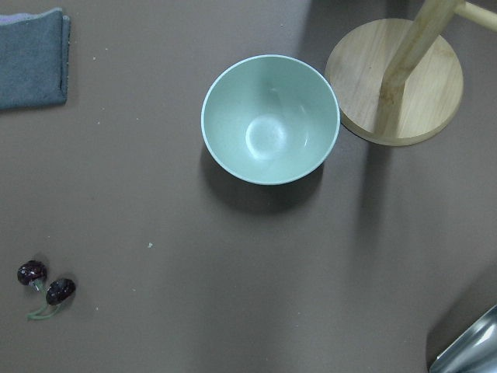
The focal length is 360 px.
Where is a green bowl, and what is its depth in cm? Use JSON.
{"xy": [272, 113], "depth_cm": 39.4}
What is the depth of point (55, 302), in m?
0.361
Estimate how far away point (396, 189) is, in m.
0.378
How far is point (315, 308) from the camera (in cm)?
35.9
